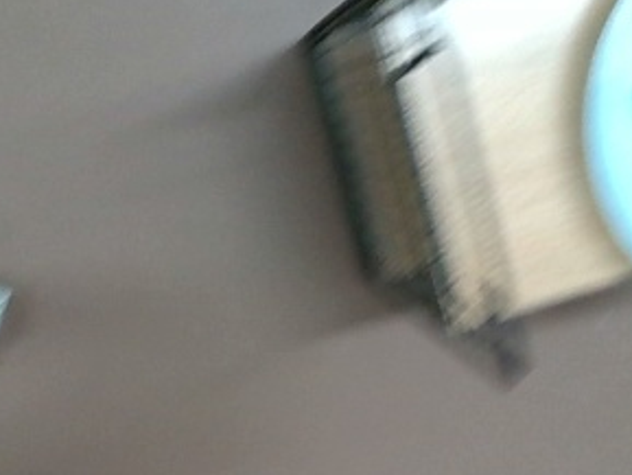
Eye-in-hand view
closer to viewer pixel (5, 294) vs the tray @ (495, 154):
the tray @ (495, 154)
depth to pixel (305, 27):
53.2 centimetres
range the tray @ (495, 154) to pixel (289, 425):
25.2 centimetres
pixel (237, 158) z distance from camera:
53.5 centimetres
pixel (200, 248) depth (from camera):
53.8 centimetres
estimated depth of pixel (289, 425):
56.2 centimetres
